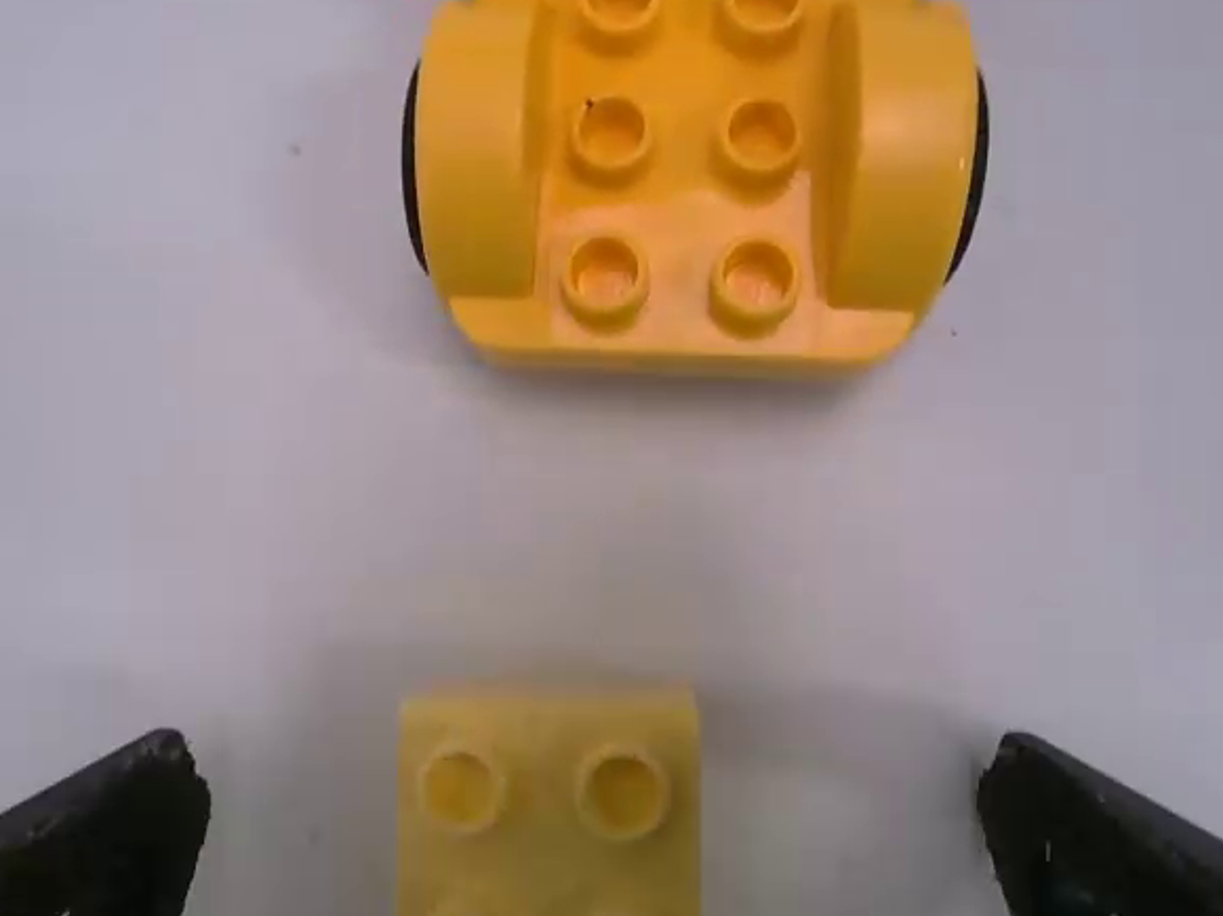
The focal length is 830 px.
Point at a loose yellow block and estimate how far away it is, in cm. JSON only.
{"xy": [552, 853], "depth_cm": 8.3}
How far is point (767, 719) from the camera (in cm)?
10.3
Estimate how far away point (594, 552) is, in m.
0.107
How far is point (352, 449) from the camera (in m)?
0.111
